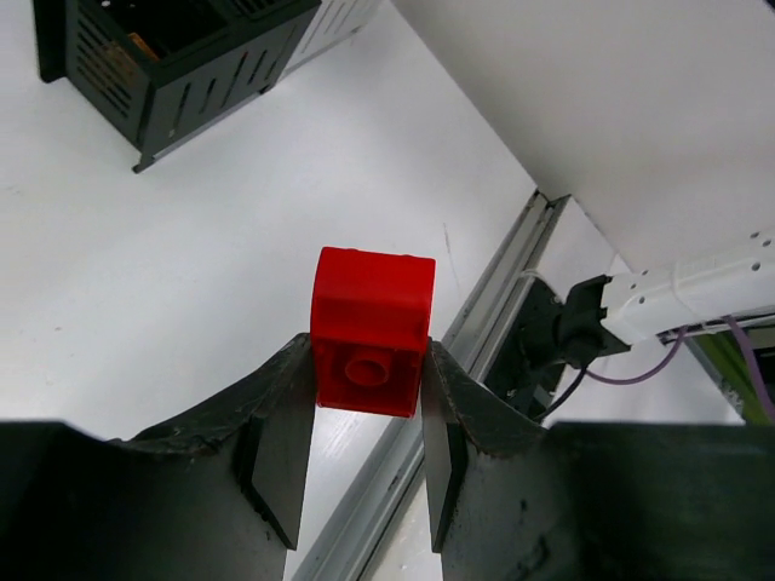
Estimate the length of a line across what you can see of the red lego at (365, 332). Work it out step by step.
Physical span ≈ 3.3 cm
Endpoints: (312, 326), (427, 339)
Span in pixels = sqrt((427 - 312)^2 + (339 - 326)^2) = 116 px
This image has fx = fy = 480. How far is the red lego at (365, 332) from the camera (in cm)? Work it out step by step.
Depth = focal length * physical span / span in pixels = 480 * 3.3 / 116 = 13.7 cm
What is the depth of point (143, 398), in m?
0.38
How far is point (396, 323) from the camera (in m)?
0.13
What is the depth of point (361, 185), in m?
0.56
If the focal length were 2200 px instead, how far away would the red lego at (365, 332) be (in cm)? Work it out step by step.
Depth = focal length * physical span / span in pixels = 2200 * 3.3 / 116 = 62.6 cm
